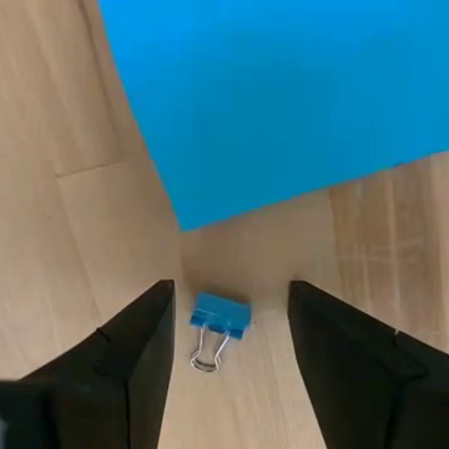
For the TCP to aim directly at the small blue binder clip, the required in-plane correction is 0.2 centimetres left and 0.4 centimetres down.
